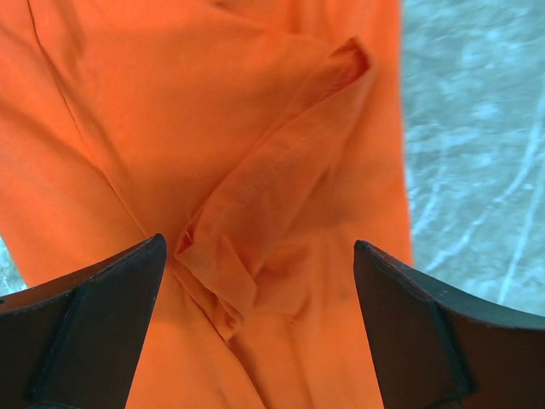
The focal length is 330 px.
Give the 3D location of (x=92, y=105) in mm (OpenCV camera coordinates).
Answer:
(-87, -49, 160)

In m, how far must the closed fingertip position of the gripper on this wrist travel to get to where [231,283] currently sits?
0.043

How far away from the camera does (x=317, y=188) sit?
199mm

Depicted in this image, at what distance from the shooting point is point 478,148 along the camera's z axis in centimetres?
23.3

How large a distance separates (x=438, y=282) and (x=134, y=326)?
0.102m

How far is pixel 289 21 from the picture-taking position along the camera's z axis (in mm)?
176

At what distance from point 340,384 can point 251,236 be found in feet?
0.446

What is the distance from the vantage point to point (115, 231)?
175 mm

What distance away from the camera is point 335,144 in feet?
0.612

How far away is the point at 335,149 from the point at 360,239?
65 millimetres

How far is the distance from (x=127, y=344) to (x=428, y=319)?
95 mm

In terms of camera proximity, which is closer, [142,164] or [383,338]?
[383,338]

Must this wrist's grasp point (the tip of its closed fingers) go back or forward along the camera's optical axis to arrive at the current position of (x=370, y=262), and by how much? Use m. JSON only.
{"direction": "back", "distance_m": 0.025}

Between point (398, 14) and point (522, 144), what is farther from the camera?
point (522, 144)

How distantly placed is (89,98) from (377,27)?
16.1 centimetres

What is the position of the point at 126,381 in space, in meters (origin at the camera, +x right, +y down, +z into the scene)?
(-0.049, 0.059, 0.112)

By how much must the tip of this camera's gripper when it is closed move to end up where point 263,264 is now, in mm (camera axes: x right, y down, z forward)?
(1, 16, 45)

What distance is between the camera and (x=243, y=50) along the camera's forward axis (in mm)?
174

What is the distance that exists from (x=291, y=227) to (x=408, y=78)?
0.387 feet

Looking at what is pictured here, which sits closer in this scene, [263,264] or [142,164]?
[142,164]

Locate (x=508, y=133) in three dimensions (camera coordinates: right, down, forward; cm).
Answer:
(17.1, -5.3, 23.7)

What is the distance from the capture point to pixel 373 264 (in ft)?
0.395

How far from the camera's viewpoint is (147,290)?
0.130 metres

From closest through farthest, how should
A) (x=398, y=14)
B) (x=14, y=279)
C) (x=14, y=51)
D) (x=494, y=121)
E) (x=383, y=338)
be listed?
(x=383, y=338) < (x=14, y=51) < (x=14, y=279) < (x=398, y=14) < (x=494, y=121)

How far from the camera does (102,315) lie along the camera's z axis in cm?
9.6

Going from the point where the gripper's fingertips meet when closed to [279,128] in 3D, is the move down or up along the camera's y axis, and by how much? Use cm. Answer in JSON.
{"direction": "up", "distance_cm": 6.1}

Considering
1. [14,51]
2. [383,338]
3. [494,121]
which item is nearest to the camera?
[383,338]
